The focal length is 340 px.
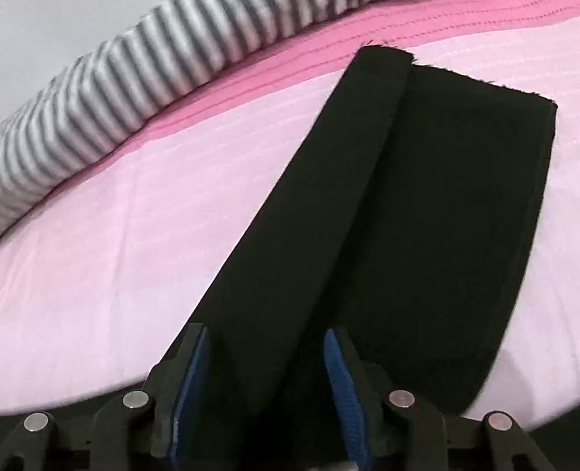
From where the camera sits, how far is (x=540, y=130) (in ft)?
0.493

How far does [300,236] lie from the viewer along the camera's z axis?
0.154 metres

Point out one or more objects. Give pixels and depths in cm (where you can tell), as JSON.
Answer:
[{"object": "pink sheet", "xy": [100, 257], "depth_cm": 22.2}, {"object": "brighter pink cover", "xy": [518, 0]}, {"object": "striped blanket", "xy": [211, 28], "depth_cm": 22.5}]

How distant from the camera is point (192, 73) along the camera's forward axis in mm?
247

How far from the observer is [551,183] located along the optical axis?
141 millimetres

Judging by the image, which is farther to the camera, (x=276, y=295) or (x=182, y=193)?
(x=182, y=193)

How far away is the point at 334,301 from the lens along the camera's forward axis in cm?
14.7

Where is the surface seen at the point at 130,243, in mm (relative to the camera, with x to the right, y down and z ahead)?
(-107, 5, 216)

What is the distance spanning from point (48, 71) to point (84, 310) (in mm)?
316

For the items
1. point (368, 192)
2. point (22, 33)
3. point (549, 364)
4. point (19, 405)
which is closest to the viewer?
point (549, 364)

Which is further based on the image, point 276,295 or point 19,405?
point 19,405

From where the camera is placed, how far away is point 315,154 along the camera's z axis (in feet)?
0.573

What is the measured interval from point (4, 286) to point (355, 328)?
342 mm

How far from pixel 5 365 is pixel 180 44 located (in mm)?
314

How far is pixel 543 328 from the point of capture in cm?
11.8

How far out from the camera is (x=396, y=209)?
158 mm

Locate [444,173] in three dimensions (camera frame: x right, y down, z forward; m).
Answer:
(0.077, -0.031, 0.158)

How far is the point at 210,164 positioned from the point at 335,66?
0.376 feet
